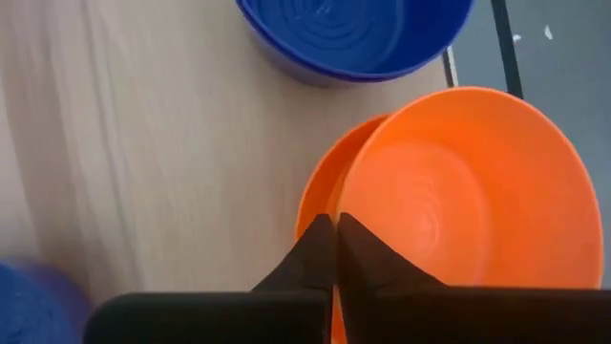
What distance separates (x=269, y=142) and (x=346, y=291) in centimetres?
10.5

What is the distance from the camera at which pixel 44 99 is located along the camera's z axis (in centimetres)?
18.7

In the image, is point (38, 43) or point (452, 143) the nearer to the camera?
point (452, 143)

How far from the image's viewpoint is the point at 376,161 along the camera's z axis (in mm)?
138

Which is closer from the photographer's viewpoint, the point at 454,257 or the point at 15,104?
the point at 454,257

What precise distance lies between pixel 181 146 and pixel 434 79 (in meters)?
0.157

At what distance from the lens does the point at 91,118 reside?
192 millimetres

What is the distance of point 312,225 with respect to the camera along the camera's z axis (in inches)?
3.67

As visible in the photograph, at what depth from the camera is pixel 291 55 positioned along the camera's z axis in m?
0.133

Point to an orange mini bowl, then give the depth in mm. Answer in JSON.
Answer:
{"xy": [458, 210], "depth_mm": 151}

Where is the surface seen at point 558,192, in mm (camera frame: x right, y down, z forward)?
(111, 8, 133)

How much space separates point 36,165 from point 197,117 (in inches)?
4.29

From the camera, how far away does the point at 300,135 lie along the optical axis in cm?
17.5

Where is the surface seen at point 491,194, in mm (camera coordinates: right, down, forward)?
(92, 10, 151)

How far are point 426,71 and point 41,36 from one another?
9.40 inches

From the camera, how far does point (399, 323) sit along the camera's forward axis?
5.1 cm

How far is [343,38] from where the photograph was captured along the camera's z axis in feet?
0.576

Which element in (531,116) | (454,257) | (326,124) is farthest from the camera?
(326,124)
